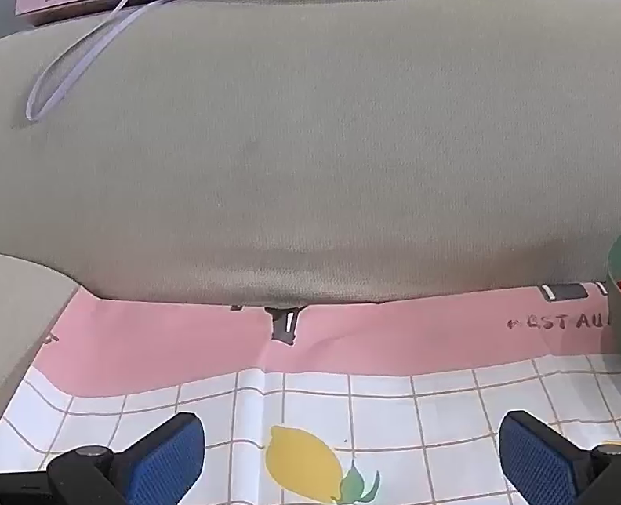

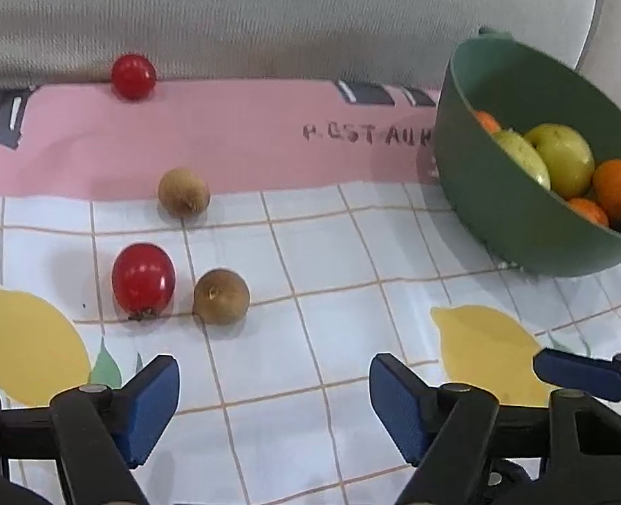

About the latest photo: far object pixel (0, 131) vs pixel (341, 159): pixel (341, 159)
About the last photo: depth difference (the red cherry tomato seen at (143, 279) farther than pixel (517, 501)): 16.4 cm
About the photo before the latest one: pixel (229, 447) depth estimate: 38.5 cm
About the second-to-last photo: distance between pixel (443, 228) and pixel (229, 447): 29.0 cm
